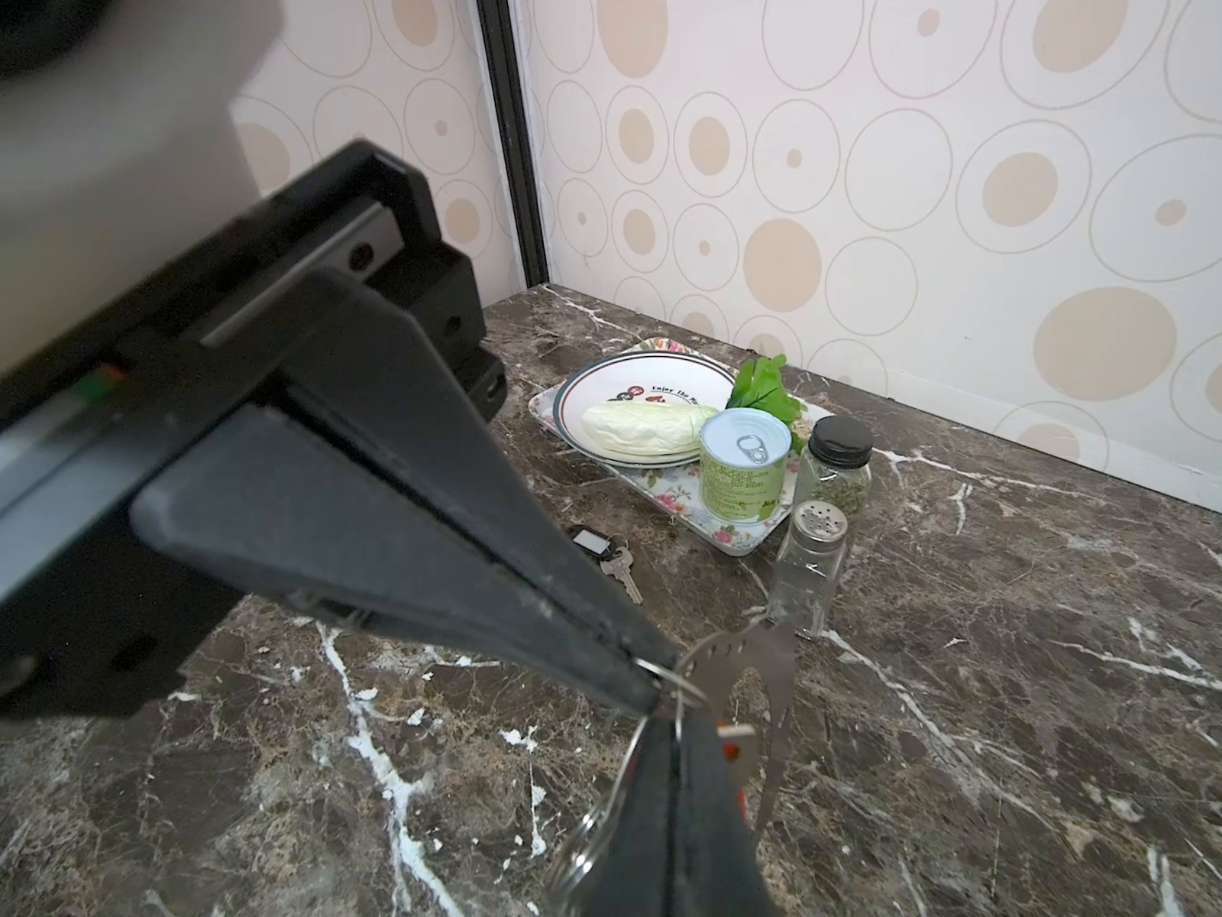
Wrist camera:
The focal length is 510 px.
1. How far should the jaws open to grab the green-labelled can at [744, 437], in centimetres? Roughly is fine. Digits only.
7
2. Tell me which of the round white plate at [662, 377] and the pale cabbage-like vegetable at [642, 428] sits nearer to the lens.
pale cabbage-like vegetable
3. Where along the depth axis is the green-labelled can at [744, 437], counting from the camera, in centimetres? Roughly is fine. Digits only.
42
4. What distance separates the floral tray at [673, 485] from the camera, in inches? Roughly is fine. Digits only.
18
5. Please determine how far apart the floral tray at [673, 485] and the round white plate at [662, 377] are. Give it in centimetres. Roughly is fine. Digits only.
17
